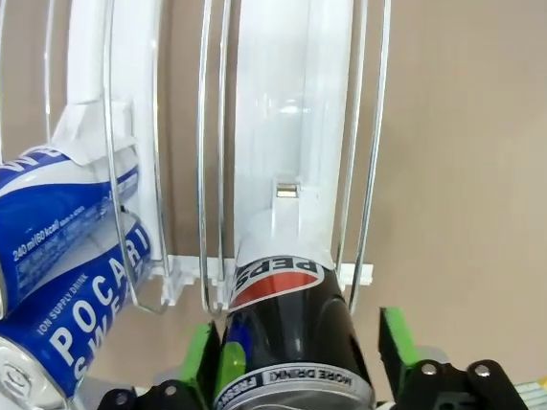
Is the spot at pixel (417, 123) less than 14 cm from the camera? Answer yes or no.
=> no
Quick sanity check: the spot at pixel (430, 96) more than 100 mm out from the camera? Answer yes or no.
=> yes
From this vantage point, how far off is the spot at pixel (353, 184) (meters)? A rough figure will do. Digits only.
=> 0.22
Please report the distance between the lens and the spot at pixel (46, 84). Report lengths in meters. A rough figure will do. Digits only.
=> 0.20
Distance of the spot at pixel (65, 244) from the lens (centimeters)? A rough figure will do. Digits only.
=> 13
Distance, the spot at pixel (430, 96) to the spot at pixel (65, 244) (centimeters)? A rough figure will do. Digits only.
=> 22
